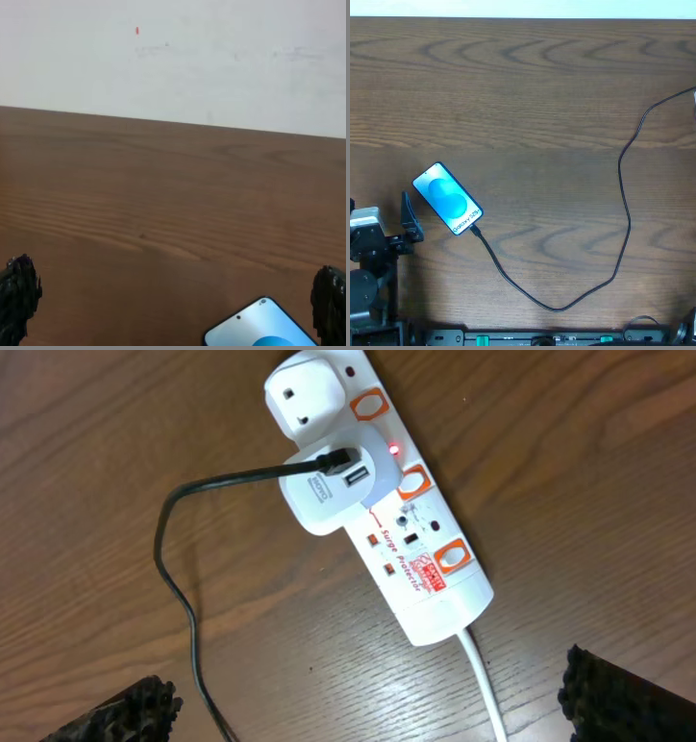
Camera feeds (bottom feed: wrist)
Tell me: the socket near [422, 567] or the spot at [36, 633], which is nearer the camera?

socket near [422, 567]

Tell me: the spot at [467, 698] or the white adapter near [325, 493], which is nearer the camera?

white adapter near [325, 493]

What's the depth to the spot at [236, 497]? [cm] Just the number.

30.0

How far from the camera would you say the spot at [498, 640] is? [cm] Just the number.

28.3

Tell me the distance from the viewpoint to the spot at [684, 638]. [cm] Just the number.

25.8

